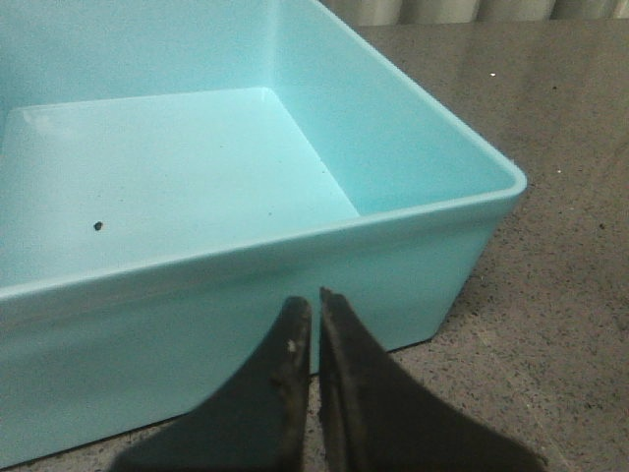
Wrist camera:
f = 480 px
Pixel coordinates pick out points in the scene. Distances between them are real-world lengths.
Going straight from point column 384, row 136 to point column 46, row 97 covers 27.8 centimeters.
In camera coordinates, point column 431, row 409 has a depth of 6.7 centimeters.
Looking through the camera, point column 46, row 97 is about 38.5 centimeters away.
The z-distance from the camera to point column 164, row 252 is 28.1 centimeters.
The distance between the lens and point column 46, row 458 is 19.5 centimeters.
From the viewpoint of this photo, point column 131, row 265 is 14.0 centimeters away.
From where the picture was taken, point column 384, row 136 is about 27.4 centimeters away.
